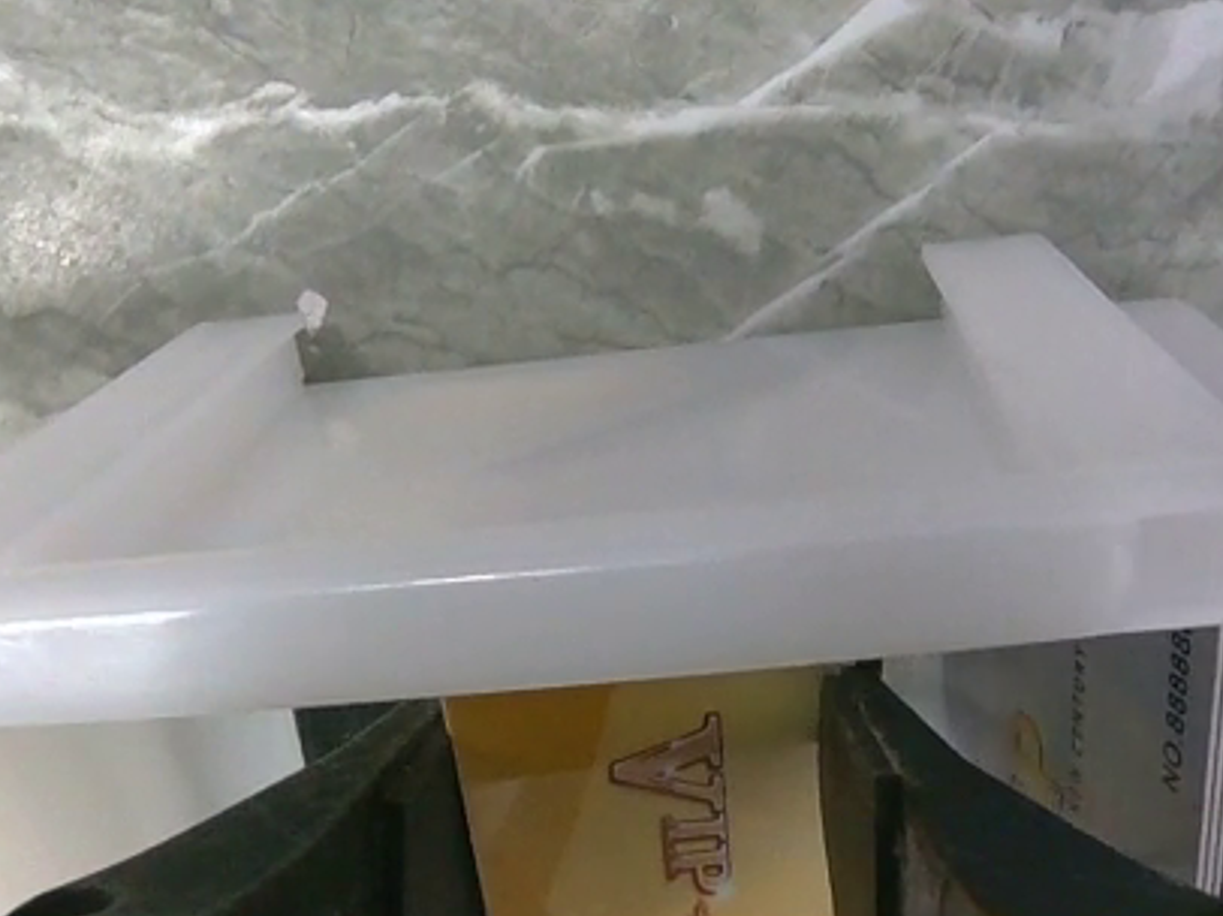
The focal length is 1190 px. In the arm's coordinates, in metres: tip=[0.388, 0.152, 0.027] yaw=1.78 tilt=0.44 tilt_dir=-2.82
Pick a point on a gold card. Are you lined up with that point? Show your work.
Gold card: pixel (643, 815)
Spot straight below the gripper: (684, 670)
Gap right in the image ≈ -0.003 m
Gap up in the image ≈ -0.004 m
Image right, in the arm's axes = (cos(yaw), sin(yaw)) = (cos(1.78), sin(1.78)) = (-0.208, 0.978)
Image up, in the arm's axes = (-sin(yaw), cos(yaw)) = (-0.978, -0.208)
Move = gap right × image right + gap up × image up = -0.003 × (-0.208, 0.978) + (-0.004) × (-0.978, -0.208) = (0.005, -0.002) m
Goal = tip + move = (0.388, 0.152) + (0.005, -0.002) = (0.393, 0.150) m
Distance to move = √(0.005² + (-0.002)²) = 0.005 m
Lined up (within 0.02 m)? 0.005 < 0.02, so yes
